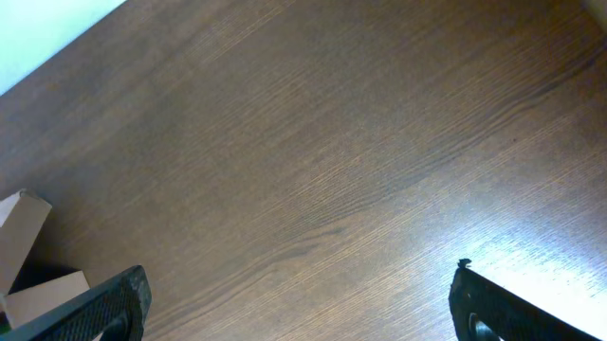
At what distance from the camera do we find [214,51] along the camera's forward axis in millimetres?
404

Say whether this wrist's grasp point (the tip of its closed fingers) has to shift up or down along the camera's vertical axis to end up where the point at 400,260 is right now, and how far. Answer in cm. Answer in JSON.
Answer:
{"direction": "down", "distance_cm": 7.3}

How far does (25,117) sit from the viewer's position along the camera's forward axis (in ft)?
1.434

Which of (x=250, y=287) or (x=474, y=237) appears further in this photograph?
(x=250, y=287)

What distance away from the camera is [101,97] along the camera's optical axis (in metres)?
0.423

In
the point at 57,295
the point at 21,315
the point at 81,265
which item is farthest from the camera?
the point at 81,265

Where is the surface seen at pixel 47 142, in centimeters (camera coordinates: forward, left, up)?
(43.1, 35.8, 3.8)

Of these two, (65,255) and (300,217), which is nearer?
(300,217)

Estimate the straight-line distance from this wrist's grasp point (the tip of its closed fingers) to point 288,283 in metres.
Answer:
0.306

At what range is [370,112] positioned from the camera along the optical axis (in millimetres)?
376

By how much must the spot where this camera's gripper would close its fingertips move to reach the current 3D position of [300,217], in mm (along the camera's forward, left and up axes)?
(287, 0, -25)

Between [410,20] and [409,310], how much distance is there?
0.350 meters

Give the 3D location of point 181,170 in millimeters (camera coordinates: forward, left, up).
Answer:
(404, 157, -1)

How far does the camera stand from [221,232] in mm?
394

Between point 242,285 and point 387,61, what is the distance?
1.093 feet

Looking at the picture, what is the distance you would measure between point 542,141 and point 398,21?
219mm

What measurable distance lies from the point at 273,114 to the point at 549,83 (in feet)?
1.067

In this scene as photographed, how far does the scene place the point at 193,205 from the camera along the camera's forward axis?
400 mm

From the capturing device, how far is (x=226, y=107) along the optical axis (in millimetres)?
399

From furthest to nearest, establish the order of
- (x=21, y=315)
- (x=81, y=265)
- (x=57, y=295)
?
(x=81, y=265) → (x=57, y=295) → (x=21, y=315)

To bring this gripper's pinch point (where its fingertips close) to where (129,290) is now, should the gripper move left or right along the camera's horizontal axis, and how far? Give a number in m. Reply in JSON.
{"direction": "left", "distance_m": 0.047}

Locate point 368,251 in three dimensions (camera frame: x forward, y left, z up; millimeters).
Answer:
(370, -82, -99)

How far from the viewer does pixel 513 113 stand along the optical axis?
1.165 ft

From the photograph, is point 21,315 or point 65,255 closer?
point 21,315

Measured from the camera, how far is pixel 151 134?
41.1 centimetres

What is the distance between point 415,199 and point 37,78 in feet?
1.790

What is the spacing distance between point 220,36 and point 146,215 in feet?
0.843
